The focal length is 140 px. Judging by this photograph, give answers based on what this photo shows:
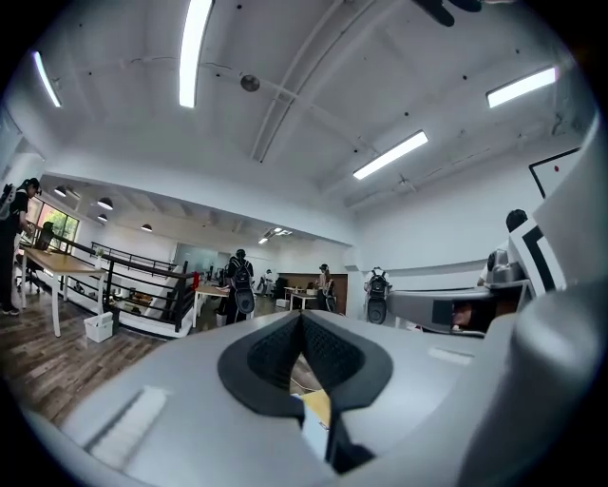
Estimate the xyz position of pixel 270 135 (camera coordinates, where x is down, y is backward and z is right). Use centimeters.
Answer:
(-189.9, -218.6, -55.0)

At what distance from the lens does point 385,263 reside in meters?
3.012

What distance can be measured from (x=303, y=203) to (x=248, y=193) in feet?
4.024

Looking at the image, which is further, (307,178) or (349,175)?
(307,178)

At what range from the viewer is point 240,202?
245.3 centimetres

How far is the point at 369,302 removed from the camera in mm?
2186

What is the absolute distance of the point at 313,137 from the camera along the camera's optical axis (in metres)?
2.277

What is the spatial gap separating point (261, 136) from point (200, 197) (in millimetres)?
1532

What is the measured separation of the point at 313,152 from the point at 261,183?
48.44 inches

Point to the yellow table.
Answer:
(316, 402)

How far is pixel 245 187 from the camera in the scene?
2.546m

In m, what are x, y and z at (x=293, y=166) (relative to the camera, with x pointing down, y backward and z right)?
(-1.717, -3.058, -0.186)

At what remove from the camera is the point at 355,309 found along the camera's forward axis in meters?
3.248

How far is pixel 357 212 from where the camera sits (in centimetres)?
404.8

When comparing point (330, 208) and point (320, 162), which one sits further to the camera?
point (330, 208)

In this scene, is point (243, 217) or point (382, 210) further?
point (382, 210)

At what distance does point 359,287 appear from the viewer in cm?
336.8

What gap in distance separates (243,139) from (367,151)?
2393 mm
